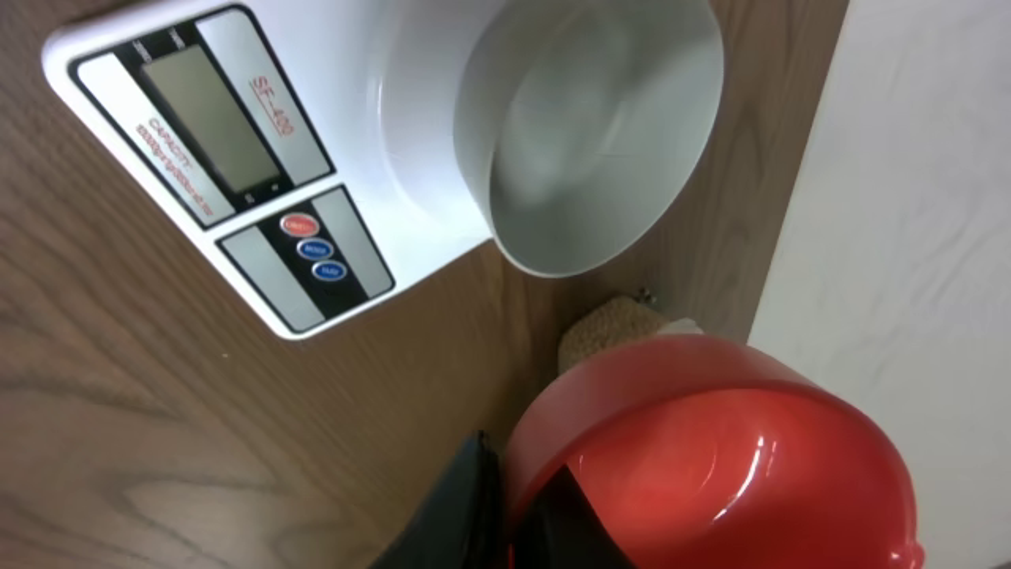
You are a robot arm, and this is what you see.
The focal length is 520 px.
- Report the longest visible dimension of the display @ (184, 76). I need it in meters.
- Approx. 0.049 meters.
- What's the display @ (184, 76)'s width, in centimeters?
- Approx. 1.9 centimeters.
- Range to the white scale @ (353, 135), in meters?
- Approx. 0.201 meters.
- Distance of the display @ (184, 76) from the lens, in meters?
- Approx. 0.162 meters.
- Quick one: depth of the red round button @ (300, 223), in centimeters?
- Approx. 21.5 centimeters.
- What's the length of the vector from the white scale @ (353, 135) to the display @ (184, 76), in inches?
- Approx. 2.3 inches.
